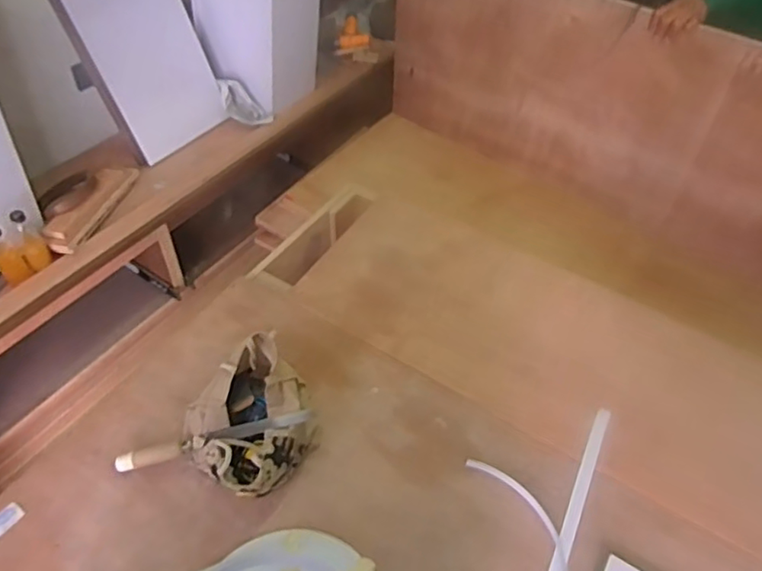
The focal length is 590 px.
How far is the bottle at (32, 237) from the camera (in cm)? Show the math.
Endpoints: (12, 211), (45, 268)
Actual size ≈ 15.9 cm
Size in the image = √((45 - 12)² + (268 - 211)²) = 66 px
Distance = focal length · actual size / size in the image = 590 · 15.9 / 66 = 142.1 cm
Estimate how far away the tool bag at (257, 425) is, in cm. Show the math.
Endpoints: (274, 334), (184, 455)
Actual size ≈ 22.7 cm
Size in the image = √((274 - 184)² + (455 - 334)²) = 151 px
Distance = focal length · actual size / size in the image = 590 · 22.7 / 151 = 88.7 cm
